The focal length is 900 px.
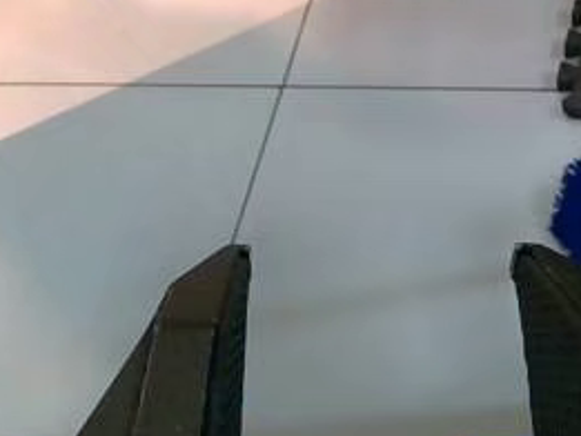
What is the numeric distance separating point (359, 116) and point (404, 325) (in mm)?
276

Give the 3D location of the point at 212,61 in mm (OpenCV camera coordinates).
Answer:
(-99, -199, 1148)

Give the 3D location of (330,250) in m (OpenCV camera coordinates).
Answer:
(0.042, 0.033, 0.942)

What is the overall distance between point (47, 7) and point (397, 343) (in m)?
0.750

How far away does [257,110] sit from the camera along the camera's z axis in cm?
108.0

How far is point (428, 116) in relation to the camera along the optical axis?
101.4cm

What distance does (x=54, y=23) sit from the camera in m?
1.268

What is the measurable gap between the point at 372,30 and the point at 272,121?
0.582 feet

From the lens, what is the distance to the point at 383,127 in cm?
101.8

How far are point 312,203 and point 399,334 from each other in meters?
0.187

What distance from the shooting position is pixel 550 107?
980 mm

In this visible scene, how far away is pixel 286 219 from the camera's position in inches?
38.49

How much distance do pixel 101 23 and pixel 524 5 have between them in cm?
56.8

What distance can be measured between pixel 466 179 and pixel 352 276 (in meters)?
0.162

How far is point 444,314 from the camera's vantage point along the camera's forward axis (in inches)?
34.26

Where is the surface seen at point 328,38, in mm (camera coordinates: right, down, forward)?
(47, -223, 1124)

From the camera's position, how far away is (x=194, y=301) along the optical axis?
0.092m

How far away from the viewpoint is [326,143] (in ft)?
3.364
